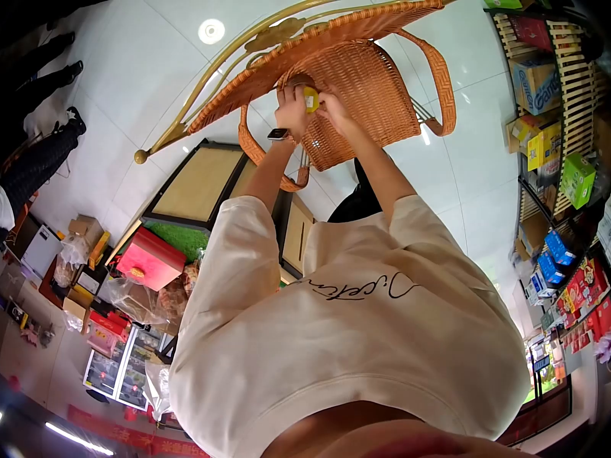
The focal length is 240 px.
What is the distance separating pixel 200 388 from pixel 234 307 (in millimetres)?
114

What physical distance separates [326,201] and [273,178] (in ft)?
3.53

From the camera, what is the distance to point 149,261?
903mm

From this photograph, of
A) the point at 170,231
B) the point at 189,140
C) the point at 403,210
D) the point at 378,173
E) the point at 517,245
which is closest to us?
the point at 403,210

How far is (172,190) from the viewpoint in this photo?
859mm

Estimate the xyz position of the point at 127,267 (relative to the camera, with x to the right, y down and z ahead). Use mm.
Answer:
(-911, 200, 933)

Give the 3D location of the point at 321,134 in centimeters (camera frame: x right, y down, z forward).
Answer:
(5.6, -31.8, 74.8)

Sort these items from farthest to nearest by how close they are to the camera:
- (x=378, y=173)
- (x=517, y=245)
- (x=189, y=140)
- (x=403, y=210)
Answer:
(x=517, y=245), (x=189, y=140), (x=378, y=173), (x=403, y=210)

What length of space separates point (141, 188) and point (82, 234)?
1.16 m

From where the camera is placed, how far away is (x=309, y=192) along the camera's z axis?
1485 mm

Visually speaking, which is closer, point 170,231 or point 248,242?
point 248,242

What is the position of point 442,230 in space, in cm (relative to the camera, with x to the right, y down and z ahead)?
(18.5, 0.2, 27.8)

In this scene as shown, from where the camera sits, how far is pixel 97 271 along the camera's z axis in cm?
190.9

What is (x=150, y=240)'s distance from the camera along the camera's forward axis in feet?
2.97

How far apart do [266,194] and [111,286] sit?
1.61m

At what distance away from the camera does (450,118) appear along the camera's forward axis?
0.46 meters

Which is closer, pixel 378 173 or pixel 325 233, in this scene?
pixel 378 173

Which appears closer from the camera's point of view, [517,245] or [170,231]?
[170,231]

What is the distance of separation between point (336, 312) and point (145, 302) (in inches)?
51.20

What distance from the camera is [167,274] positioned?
1.01m

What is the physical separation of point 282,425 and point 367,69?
0.80 metres

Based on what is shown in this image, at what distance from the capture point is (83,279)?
1.69 meters

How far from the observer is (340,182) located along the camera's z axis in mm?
1414
